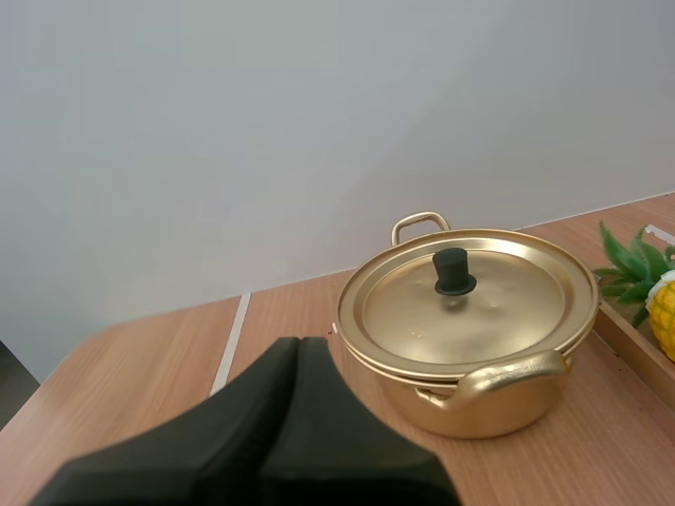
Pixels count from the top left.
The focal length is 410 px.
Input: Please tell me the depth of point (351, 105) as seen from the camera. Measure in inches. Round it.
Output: I'd estimate 16 inches.
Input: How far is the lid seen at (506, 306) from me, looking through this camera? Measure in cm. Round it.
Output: Depth: 25 centimeters.
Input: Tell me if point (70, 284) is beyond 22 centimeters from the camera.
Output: yes
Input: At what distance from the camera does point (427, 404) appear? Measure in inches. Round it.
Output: 9 inches.
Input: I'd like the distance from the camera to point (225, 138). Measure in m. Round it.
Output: 0.42 meters.
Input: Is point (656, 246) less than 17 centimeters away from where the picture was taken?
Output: no
